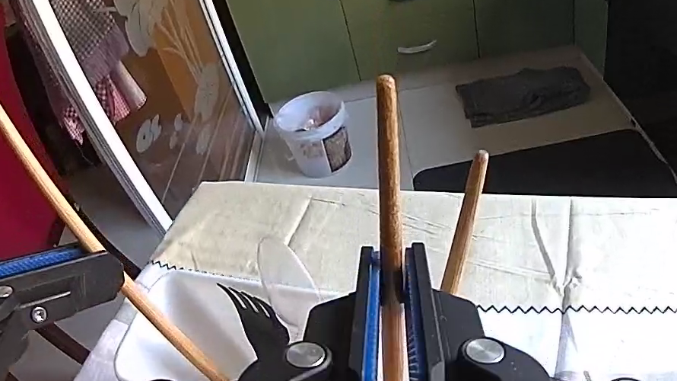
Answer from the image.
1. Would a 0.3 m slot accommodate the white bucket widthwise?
yes
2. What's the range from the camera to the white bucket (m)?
Close to 1.48 m.
